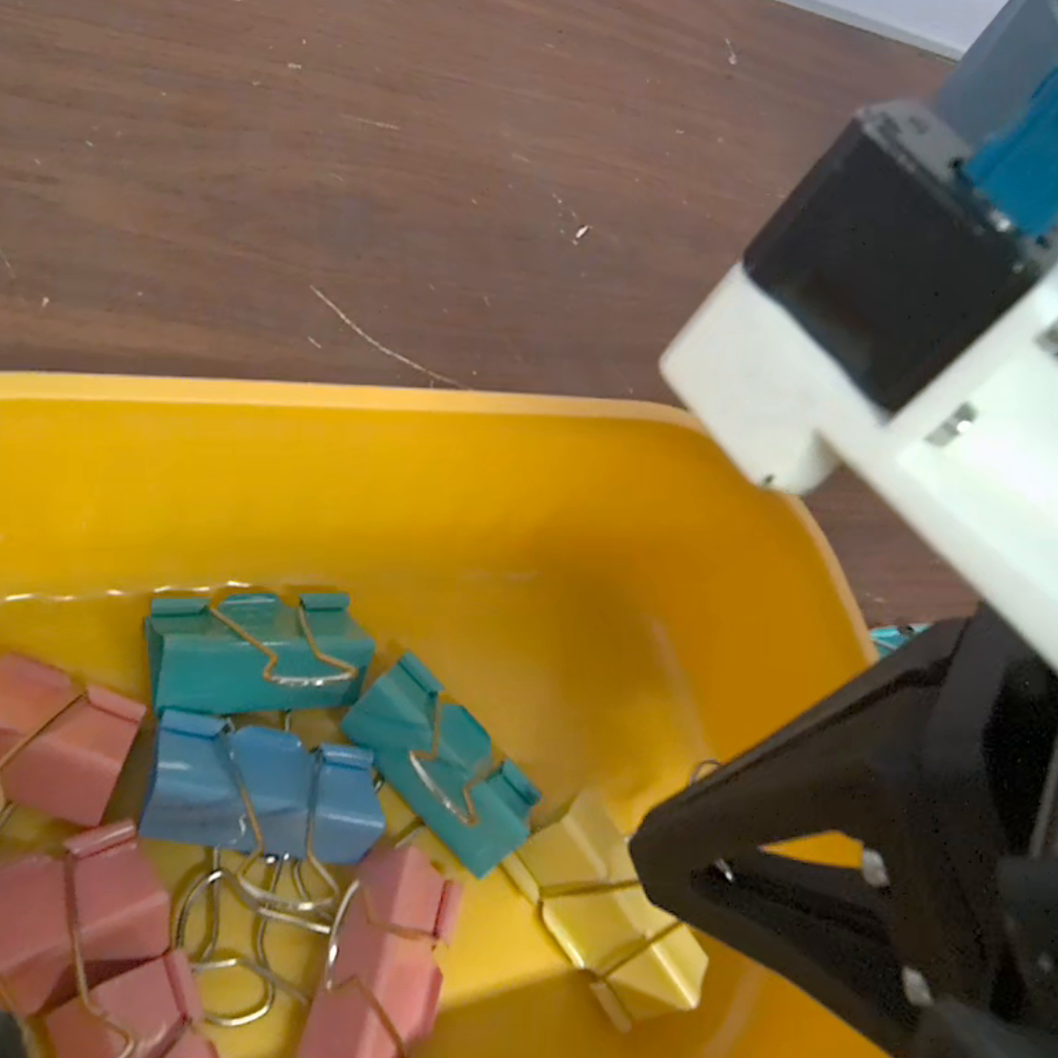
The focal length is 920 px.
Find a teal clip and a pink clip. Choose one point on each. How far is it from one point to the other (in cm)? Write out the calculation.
Teal clip: pixel (470, 792), depth ≈ 23.0 cm
Pink clip: pixel (368, 1027), depth ≈ 19.6 cm
Gap in the image plane ≈ 4.2 cm
Depth gap = 23.0 - 19.6 = 3.4 cm
Straight-line distance = √(gap in the image plane² + depth gap²) = √(4.2² + 3.4²) = 5.4 cm
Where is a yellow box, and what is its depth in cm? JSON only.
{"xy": [616, 597], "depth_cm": 29.4}
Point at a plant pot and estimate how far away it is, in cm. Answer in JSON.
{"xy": [1028, 41], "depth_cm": 36.0}
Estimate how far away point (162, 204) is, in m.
0.294
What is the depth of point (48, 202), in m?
0.276
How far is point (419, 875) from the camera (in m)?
0.215
